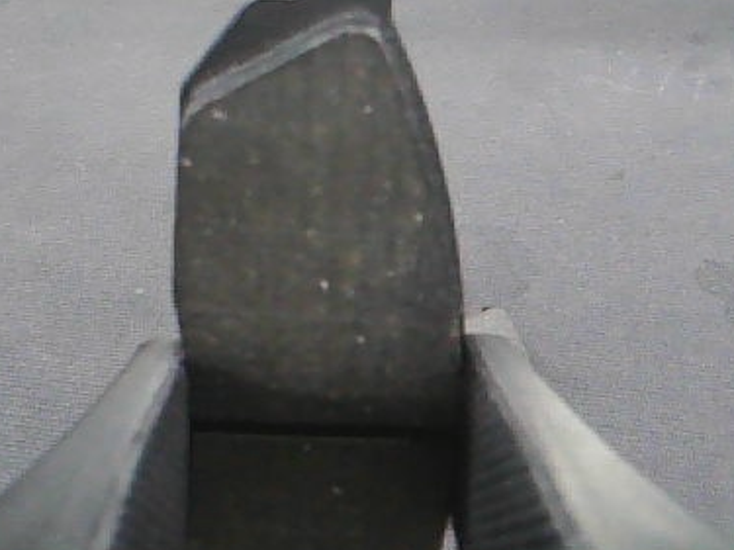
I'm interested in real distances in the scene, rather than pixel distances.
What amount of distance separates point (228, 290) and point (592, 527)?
5.0cm

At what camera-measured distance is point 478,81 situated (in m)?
0.589

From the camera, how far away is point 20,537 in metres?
0.079

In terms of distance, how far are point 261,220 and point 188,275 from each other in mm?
11

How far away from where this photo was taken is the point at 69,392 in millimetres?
431

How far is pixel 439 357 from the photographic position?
4.64 inches

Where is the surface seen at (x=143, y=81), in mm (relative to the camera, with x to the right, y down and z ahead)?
(-143, -124, 606)

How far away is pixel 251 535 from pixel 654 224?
15.94 inches

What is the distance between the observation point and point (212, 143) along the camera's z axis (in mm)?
109

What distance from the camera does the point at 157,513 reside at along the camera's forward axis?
10.1cm

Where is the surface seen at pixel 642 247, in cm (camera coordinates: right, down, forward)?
(13.4, -1.4, 48.0)

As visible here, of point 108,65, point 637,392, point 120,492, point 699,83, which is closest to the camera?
point 120,492

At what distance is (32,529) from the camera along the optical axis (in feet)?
0.262

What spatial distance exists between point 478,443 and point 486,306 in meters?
0.347

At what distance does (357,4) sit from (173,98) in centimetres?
50.1

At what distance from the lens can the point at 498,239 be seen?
1.600 feet

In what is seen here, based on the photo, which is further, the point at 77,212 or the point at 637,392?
the point at 77,212

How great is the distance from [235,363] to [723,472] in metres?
0.322

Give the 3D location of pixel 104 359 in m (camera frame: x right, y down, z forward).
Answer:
(-0.120, 0.038, 0.444)

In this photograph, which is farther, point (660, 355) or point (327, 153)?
point (660, 355)

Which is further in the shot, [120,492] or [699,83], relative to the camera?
[699,83]

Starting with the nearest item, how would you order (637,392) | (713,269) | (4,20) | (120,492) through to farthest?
(120,492), (637,392), (713,269), (4,20)

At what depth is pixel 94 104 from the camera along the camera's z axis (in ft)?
1.932
